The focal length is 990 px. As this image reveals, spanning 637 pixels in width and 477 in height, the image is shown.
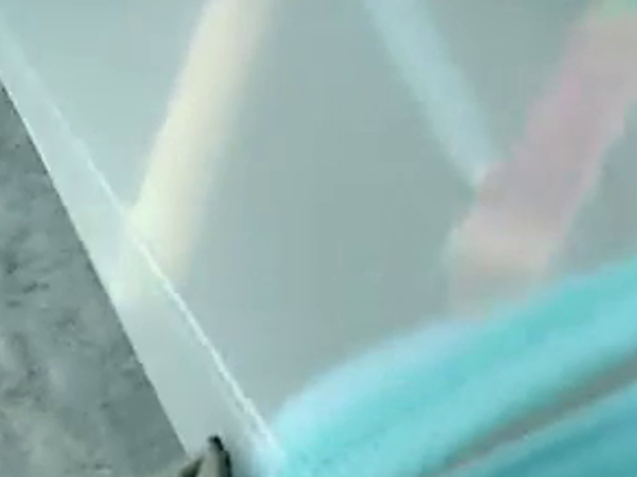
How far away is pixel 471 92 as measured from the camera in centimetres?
21.4

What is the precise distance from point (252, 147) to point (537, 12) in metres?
0.069

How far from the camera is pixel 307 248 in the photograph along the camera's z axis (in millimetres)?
191

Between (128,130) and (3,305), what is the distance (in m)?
0.045

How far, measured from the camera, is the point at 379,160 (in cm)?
20.5

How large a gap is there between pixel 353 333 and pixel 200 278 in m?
0.032

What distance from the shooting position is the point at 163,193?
0.655 feet

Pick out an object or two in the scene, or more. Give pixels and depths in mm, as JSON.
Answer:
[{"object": "yellow pen", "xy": [211, 84], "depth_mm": 215}, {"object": "blue pen", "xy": [419, 40], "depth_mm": 223}]

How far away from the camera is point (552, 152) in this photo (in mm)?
202

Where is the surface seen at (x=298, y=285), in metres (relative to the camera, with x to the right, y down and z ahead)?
(-0.004, 0.009, 0.185)

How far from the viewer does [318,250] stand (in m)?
0.191

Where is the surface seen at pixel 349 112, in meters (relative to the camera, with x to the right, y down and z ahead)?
(0.006, -0.026, 0.213)

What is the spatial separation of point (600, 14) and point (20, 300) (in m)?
0.137

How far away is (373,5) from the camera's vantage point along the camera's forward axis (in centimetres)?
22.9

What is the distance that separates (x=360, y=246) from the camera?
191 mm
